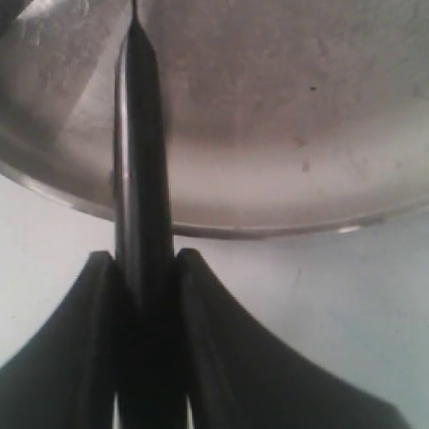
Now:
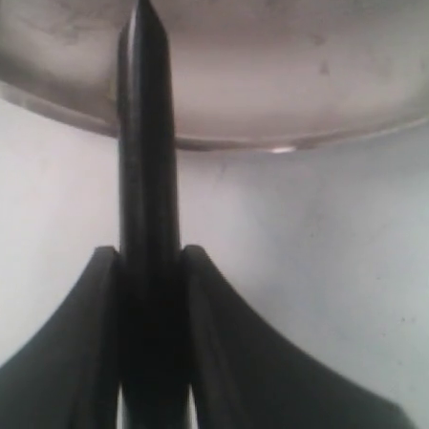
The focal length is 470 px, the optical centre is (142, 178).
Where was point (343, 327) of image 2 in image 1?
out of view
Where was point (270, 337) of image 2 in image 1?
on the gripper
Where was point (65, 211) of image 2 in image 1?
hidden
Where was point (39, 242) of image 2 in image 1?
hidden
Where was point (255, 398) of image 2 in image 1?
on the gripper
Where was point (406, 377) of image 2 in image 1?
out of view
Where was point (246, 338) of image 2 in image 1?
on the gripper
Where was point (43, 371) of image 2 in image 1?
on the gripper
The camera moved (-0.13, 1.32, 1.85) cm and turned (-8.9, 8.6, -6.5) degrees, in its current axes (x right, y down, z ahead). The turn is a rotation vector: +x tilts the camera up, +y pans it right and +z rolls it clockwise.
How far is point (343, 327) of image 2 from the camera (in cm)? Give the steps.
In image 1: out of view, so can't triangulate
Depth ≈ 14.9 cm
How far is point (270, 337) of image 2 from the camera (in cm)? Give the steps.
In image 1: it moves with the camera, so can't triangulate
Depth ≈ 7.6 cm
